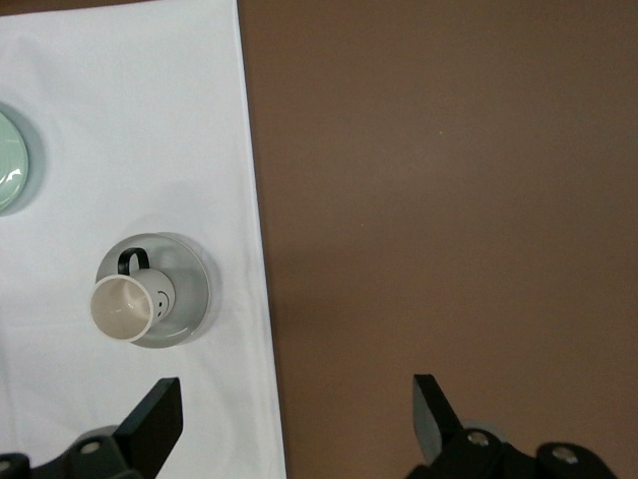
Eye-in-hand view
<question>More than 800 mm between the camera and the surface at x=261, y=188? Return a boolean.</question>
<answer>false</answer>
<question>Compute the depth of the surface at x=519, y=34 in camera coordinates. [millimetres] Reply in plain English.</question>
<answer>That's 547 mm.</answer>
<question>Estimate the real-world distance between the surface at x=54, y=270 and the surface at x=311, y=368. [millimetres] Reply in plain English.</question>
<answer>They're about 444 mm apart.</answer>
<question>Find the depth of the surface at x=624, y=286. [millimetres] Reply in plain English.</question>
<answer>It's about 570 mm away.</answer>
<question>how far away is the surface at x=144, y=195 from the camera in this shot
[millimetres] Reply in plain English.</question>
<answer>It's 612 mm away.</answer>
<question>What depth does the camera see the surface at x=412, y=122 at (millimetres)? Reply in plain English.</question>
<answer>571 mm, roughly.</answer>
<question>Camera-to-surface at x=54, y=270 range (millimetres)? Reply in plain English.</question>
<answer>Its depth is about 636 mm.</answer>
